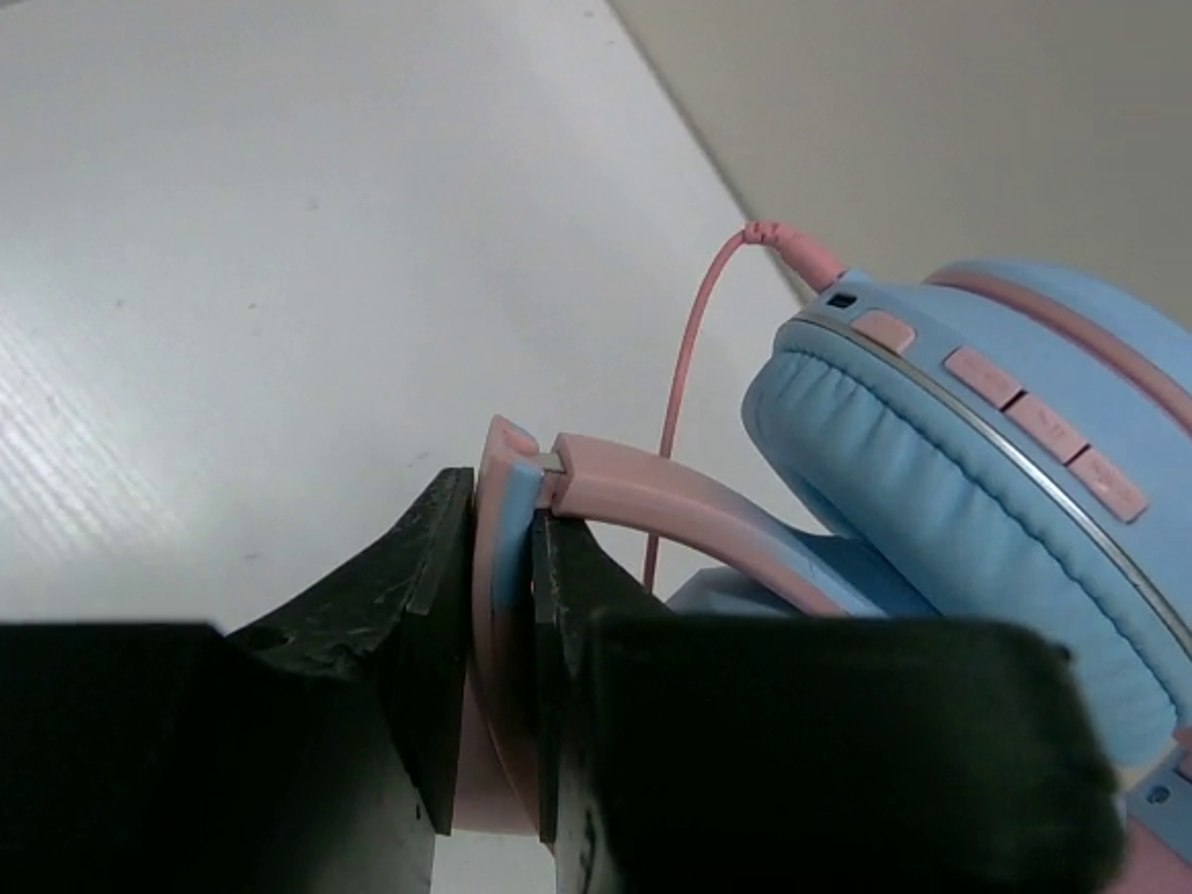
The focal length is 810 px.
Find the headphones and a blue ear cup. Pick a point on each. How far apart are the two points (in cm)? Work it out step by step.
Headphones: pixel (979, 423), depth ≈ 10.6 cm
Blue ear cup: pixel (893, 452), depth ≈ 11.2 cm
Offset in the image plane ≈ 1.0 cm
Depth offset = 11.2 - 10.6 = 0.6 cm
Distance = sqrt(offset in the image plane^2 + depth offset^2) = sqrt(1.0^2 + 0.6^2) = 1.2 cm
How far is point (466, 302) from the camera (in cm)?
48.6
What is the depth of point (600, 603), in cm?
8.8
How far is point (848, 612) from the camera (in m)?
0.12
